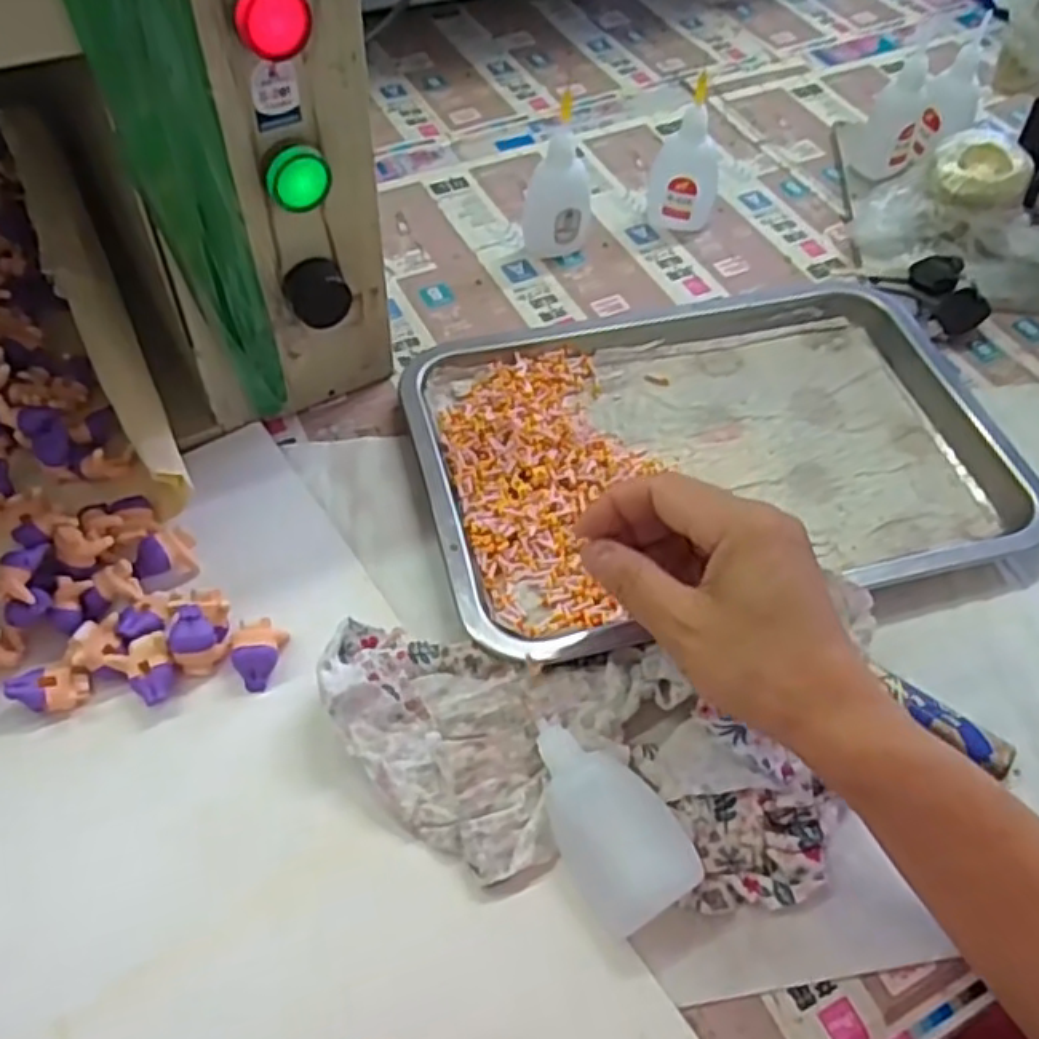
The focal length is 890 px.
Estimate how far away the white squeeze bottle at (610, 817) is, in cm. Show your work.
Edge pixels: (541, 721), (665, 909)
Physical size ~ 9.1 cm
Apparent size = sqrt((665 - 541)**2 + (909 - 721)**2) = 225 px
Distance from the camera = focal length * physical size / apparent size = 890 * 9.1 / 225 = 36.0 cm
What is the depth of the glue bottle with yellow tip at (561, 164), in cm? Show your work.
Edge pixels: (562, 90), (562, 257)
Physical size ~ 10.5 cm
Apparent size = 257 - 90 = 167 px
Distance from the camera = focal length * physical size / apparent size = 890 * 10.5 / 167 = 56.0 cm
